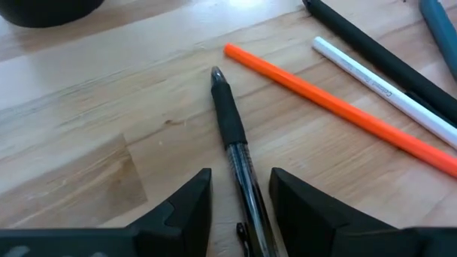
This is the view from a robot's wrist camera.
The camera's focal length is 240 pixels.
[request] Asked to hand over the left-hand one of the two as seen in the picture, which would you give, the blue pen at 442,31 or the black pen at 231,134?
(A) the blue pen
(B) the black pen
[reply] B
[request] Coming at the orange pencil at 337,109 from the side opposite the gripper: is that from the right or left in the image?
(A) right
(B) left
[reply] A
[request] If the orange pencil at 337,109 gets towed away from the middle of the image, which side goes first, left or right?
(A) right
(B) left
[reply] A
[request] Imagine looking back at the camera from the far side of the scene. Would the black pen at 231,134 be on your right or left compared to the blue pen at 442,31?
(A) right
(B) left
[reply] A
